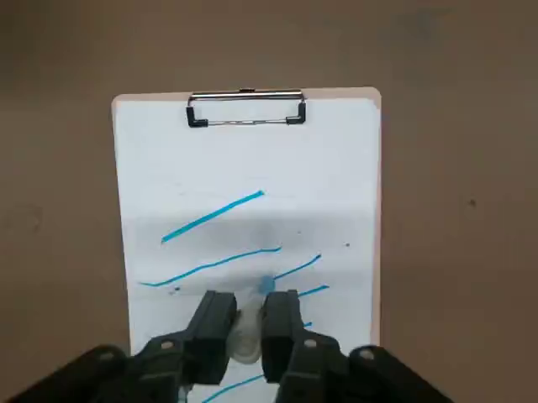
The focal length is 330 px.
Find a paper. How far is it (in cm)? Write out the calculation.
Pixel: (229, 207)
Opposite edges: (122, 225), (375, 225)
Apparent size = 375 - 122 = 253 px
Real size ≈ 21.7 cm
Distance = focal length · real size / apparent size = 330 · 21.7 / 253 = 28.3 cm
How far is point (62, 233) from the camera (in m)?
0.275
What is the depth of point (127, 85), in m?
0.264
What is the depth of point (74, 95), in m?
0.263
